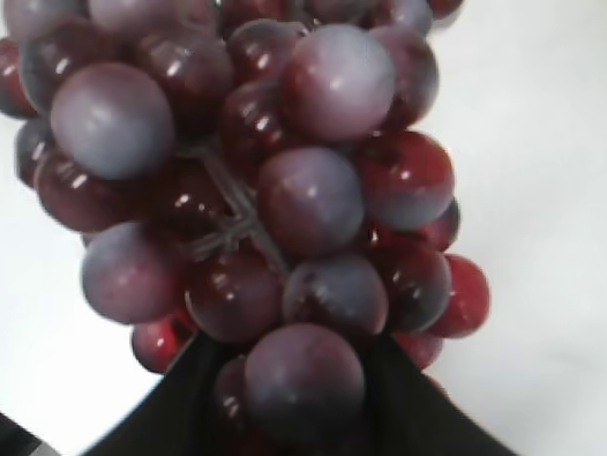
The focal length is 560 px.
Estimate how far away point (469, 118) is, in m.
0.191
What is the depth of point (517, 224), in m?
0.200
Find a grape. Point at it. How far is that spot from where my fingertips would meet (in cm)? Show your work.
Where the fingertips would meet: at (292, 374), depth ≈ 12.1 cm
Grape: at (309, 199), depth ≈ 8.8 cm
Ahead = object depth - fingertip depth = 8.8 - 12.1 = -3.3 cm
Right of the fingertips ≈ 0.3 cm
Down from the fingertips ≈ -3.4 cm
Straight-line distance = √(ahead² + right² + down²) = √((-3.3)² + 0.3² + (-3.4)²) = 4.7 cm
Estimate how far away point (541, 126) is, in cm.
19.1
